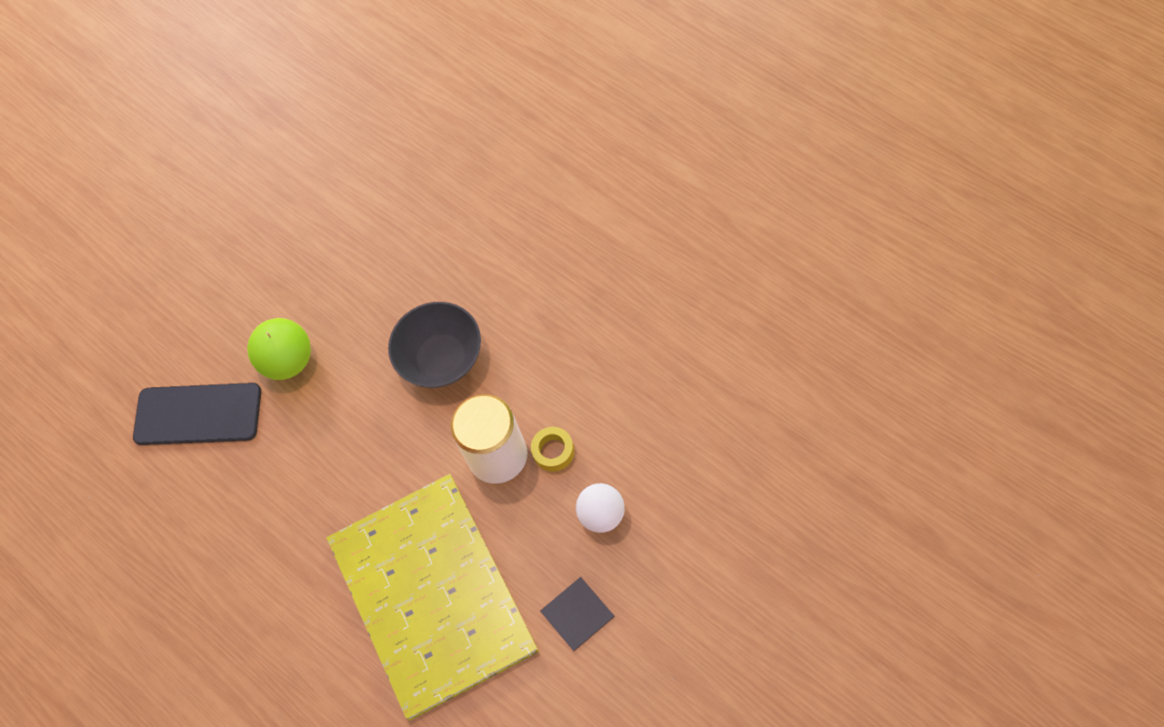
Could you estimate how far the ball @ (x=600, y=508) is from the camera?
1.56 m

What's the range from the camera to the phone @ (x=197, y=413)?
1.73 m

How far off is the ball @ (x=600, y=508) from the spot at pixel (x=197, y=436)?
0.53 m

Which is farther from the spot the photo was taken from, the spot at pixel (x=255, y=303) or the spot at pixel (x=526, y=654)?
The spot at pixel (x=255, y=303)

